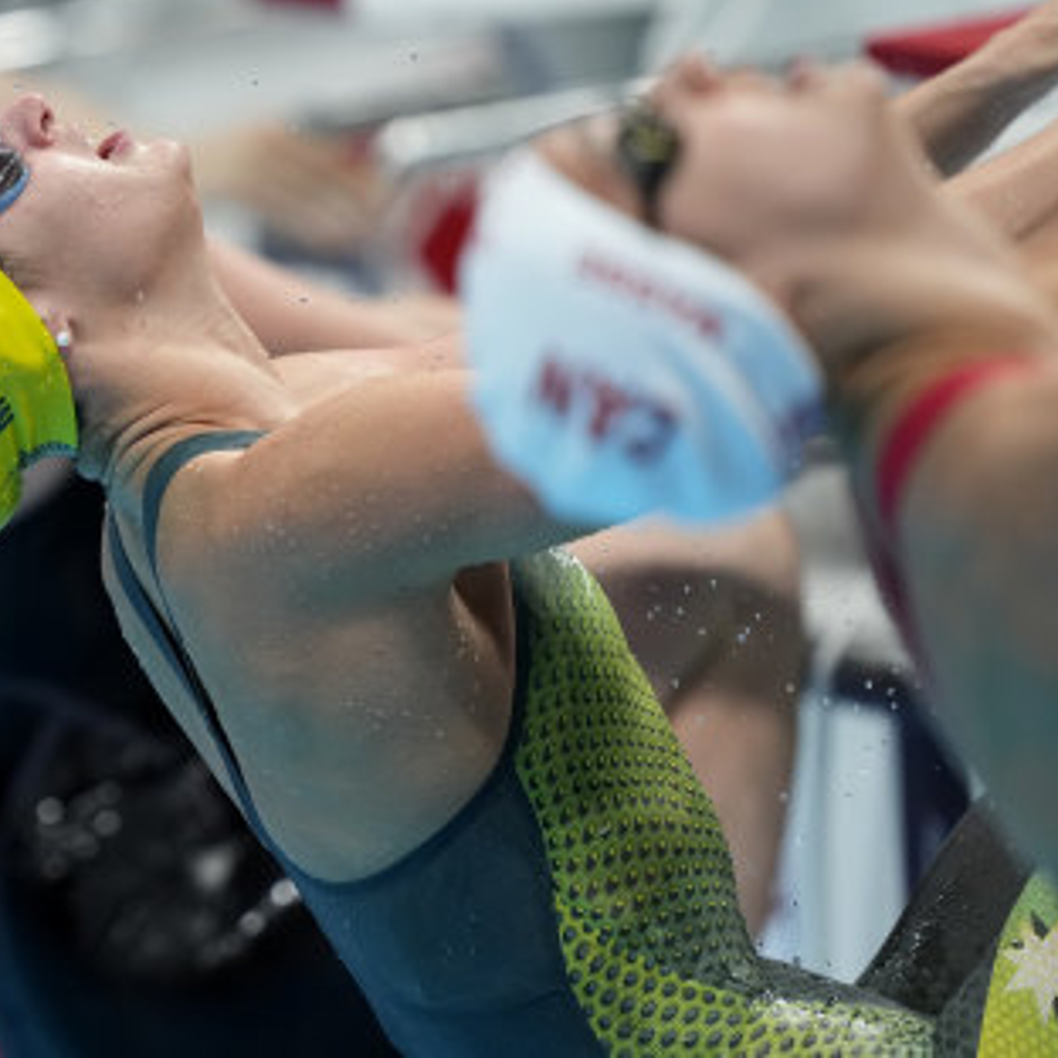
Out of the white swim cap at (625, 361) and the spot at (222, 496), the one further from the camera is the spot at (222, 496).
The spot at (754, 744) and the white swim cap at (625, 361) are 0.68 m apart.
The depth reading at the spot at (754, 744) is 2.58 m.
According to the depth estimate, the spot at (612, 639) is 2.50 m from the camera.
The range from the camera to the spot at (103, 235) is 2.52 m.
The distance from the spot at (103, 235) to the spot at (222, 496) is 0.24 m.
